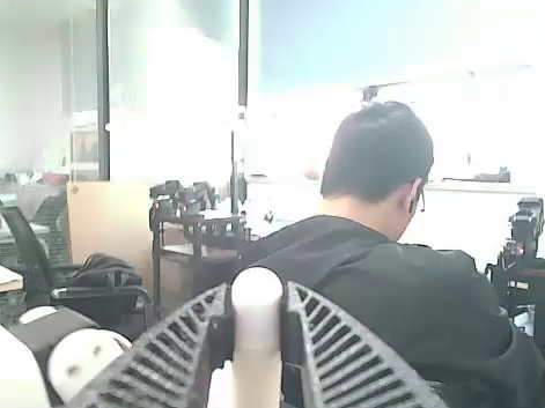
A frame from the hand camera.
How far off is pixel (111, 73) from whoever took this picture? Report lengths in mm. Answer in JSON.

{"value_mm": 3208}

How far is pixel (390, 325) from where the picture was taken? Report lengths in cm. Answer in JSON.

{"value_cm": 65.9}

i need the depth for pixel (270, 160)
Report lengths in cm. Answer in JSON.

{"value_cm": 354.9}

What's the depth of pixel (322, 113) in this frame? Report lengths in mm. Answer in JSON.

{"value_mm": 3267}

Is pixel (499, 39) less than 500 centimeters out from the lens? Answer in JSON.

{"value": true}

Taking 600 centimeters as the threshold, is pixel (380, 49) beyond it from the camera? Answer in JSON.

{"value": false}

